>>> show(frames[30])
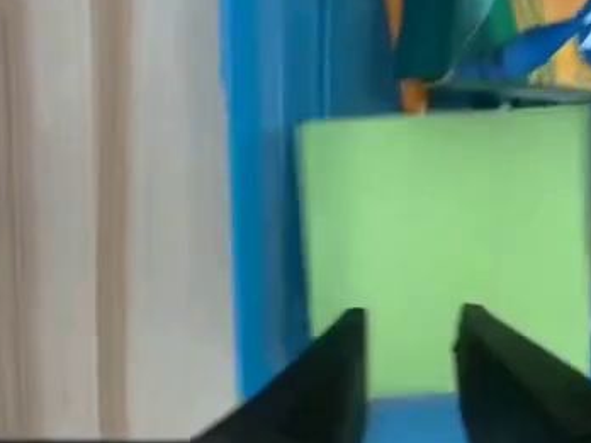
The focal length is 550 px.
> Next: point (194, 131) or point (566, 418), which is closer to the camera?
point (566, 418)
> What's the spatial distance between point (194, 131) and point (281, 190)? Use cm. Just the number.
2.9
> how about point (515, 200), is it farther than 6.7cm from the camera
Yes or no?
Yes
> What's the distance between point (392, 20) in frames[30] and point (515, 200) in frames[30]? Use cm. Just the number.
5.9
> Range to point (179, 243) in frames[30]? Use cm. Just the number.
16.2
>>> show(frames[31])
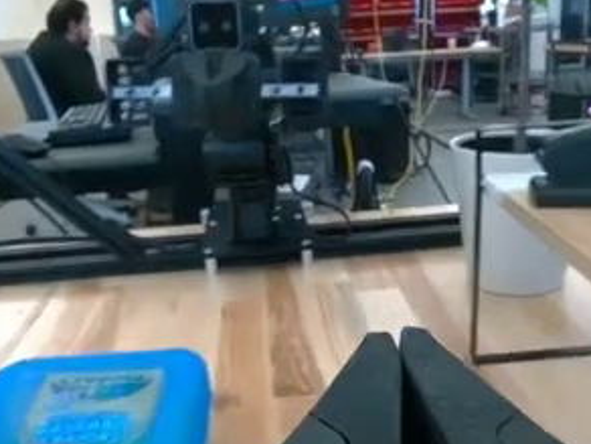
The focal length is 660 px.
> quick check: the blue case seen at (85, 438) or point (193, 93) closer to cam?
blue case seen at (85, 438)
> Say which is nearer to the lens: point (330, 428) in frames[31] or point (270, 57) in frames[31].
point (330, 428) in frames[31]
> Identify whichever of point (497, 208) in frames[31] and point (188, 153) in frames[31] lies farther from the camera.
point (188, 153) in frames[31]
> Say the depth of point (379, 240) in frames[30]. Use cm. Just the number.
13.8
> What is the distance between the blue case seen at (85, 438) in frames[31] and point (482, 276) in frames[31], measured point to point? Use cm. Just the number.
40.4
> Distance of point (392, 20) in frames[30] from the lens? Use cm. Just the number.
15.0
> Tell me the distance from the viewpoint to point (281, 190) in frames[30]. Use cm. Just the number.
15.8
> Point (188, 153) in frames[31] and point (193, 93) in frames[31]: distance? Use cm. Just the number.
57.1
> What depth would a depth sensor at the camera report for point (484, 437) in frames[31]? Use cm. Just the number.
6.8
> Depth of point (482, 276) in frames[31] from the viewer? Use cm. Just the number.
62.4
